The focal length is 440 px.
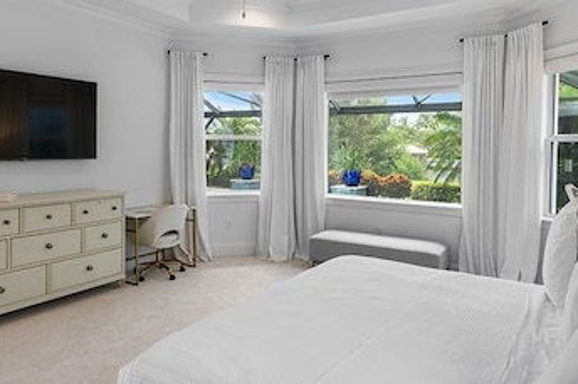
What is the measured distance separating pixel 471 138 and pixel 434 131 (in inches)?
21.3

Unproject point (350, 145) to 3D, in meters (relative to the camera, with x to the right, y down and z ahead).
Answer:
(0.73, -0.59, 5.20)

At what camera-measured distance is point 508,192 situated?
156 inches

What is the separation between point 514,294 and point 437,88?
2829 millimetres

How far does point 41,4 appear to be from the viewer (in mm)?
3651

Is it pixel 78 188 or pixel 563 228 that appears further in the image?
pixel 78 188

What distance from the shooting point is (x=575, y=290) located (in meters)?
1.49

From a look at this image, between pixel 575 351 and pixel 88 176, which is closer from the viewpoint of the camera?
pixel 575 351

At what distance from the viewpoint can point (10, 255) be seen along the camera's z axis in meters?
3.31

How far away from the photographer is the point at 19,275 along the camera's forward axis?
11.1 feet

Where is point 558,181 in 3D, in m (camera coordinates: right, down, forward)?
(2.37, -0.11, 3.84)

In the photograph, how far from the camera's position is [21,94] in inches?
141

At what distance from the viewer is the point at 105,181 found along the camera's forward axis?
440 cm

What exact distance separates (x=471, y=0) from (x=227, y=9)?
2376 mm

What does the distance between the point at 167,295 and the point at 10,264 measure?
1.21 meters

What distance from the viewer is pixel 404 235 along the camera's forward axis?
4.76m

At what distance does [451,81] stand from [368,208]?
1623 mm

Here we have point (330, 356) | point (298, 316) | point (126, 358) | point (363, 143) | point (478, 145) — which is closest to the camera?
point (330, 356)

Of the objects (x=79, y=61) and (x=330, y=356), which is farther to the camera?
(x=79, y=61)

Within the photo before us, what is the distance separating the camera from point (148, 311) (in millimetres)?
3632

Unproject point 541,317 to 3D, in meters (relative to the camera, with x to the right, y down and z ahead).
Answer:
(1.02, 0.50, 1.84)

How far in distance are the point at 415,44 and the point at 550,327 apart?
3.41m

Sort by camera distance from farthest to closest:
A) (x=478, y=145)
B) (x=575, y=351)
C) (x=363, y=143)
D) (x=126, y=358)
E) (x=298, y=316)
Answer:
(x=363, y=143)
(x=478, y=145)
(x=126, y=358)
(x=298, y=316)
(x=575, y=351)
